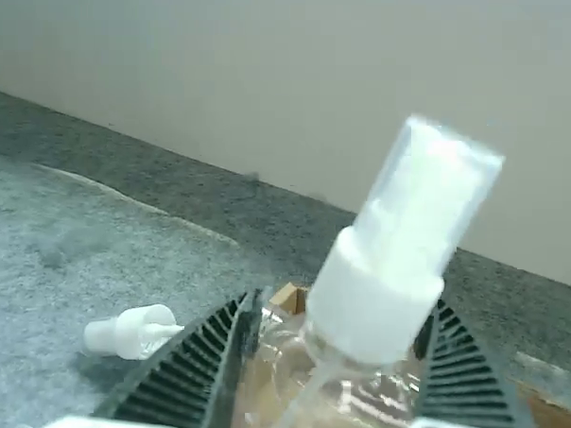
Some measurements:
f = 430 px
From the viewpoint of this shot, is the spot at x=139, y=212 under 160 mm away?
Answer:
nope
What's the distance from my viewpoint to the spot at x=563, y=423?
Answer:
158 mm
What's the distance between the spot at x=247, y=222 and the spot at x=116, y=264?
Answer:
98 mm
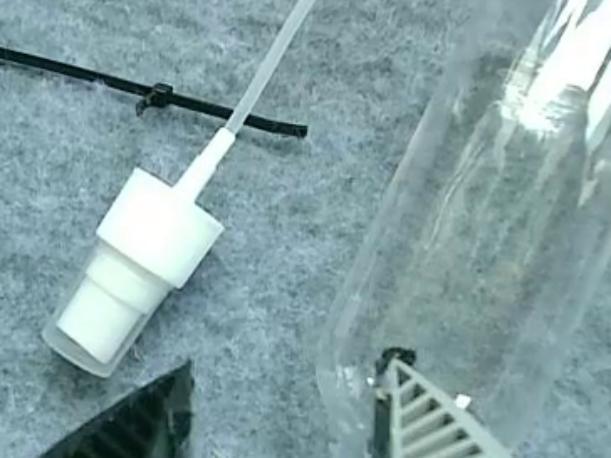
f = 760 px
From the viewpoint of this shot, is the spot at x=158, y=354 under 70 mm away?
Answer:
nope
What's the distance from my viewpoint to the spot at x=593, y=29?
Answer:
182 mm
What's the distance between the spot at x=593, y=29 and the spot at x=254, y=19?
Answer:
76 mm
